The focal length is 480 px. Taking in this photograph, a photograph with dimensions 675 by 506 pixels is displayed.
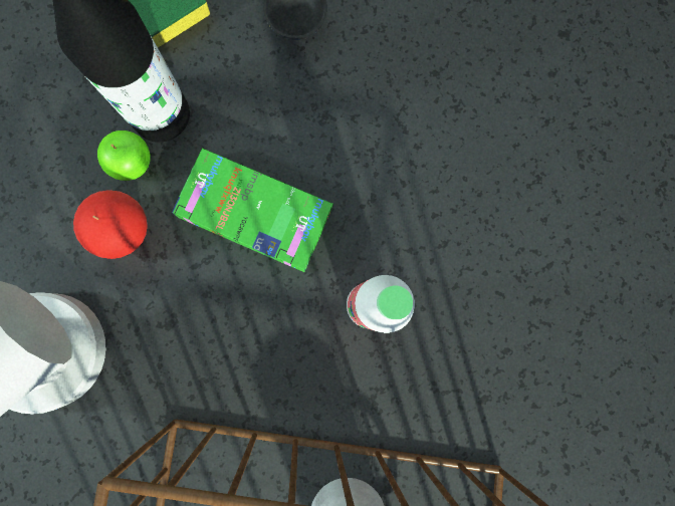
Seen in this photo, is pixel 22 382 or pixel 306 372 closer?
pixel 22 382

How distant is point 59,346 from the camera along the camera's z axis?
461 millimetres

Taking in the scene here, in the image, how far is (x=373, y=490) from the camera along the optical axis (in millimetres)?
557

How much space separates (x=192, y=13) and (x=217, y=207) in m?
0.26

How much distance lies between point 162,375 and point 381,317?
291 millimetres

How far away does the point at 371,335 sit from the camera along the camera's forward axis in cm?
59.0

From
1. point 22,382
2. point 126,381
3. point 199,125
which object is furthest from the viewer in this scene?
point 199,125

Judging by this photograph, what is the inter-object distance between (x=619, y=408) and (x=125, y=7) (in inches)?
27.01

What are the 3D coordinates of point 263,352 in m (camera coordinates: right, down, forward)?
(-0.090, 0.121, 0.578)

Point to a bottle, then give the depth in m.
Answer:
(381, 303), 0.424 m

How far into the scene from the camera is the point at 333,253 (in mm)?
599

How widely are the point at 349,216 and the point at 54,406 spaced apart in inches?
16.00

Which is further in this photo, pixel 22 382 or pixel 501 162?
pixel 501 162

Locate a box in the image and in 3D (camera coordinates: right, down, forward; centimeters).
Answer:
[252, 210], at (-10.1, -5.0, 56.2)

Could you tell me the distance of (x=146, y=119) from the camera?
0.53m

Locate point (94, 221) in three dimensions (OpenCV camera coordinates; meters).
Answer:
(-0.266, -0.034, 0.510)

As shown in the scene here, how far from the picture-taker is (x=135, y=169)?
0.55 m

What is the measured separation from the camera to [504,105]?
25.12 inches

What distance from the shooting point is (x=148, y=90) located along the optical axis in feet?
1.58
